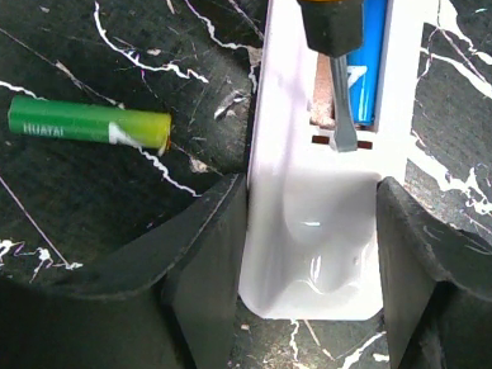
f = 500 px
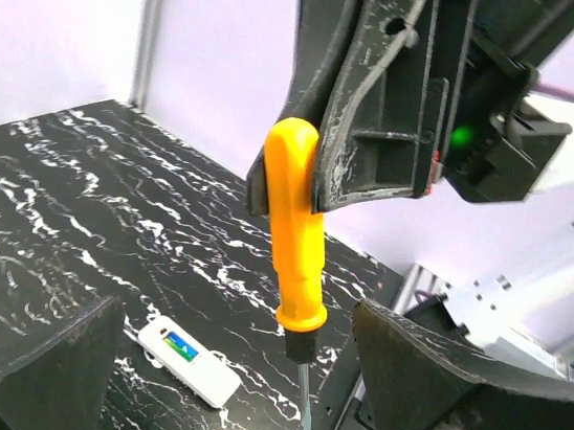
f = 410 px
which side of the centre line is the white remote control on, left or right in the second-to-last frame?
right

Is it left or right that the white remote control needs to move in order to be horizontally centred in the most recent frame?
right

